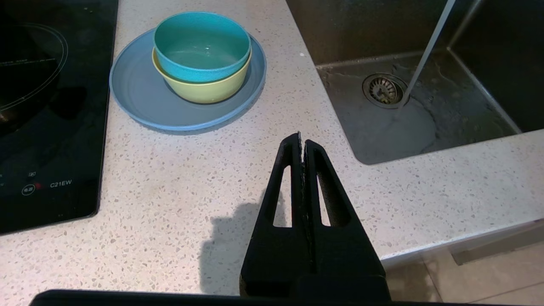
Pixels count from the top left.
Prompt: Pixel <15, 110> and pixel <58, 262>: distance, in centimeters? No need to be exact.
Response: Roughly 21cm

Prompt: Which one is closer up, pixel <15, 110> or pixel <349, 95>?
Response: Pixel <15, 110>

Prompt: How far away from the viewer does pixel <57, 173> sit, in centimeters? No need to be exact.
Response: Roughly 30cm

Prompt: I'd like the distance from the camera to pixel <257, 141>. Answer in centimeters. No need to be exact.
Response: Roughly 33cm

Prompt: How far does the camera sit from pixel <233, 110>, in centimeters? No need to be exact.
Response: Roughly 33cm

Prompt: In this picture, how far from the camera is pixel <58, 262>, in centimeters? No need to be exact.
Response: Roughly 26cm

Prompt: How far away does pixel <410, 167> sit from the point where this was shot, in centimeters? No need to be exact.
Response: Roughly 32cm

